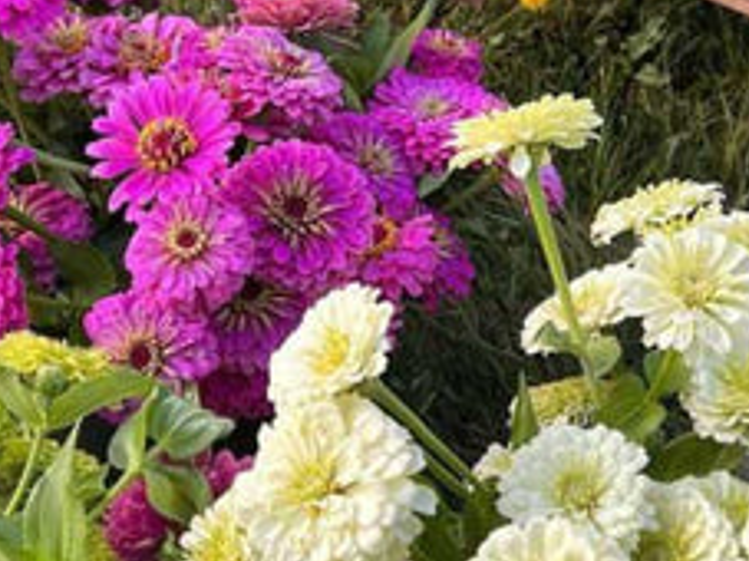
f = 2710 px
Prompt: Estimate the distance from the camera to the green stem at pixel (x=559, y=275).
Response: 1.33 metres.

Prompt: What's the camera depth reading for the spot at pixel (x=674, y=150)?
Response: It's 2.07 metres away.

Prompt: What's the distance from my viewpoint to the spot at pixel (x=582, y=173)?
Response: Its depth is about 2.03 metres.

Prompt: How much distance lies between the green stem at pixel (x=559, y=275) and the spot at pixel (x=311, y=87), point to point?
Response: Close to 0.28 metres.

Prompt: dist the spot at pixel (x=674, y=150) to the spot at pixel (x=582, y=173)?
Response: The distance is about 0.09 metres.

